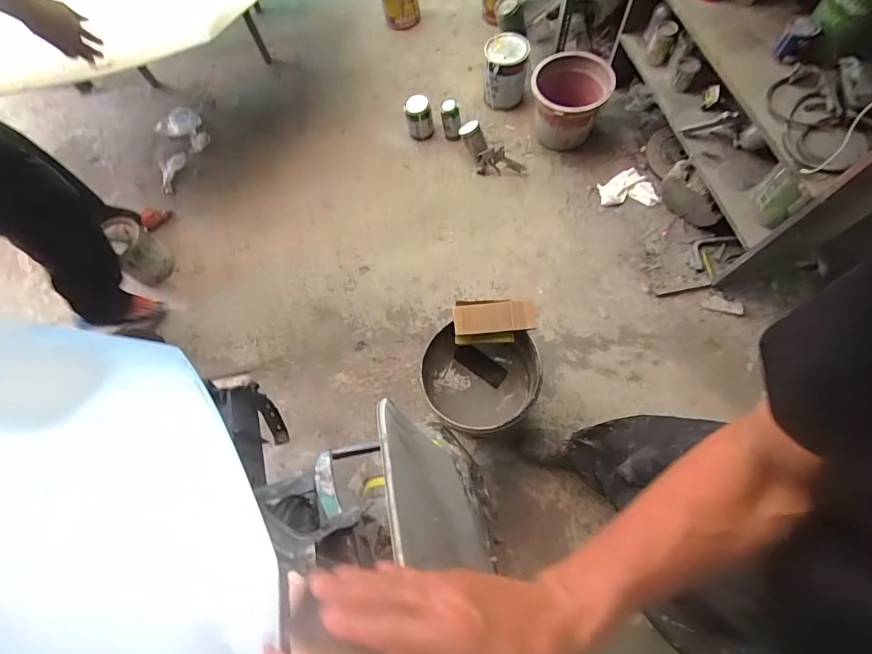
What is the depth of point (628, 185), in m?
1.572
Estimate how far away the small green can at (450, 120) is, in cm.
175.4
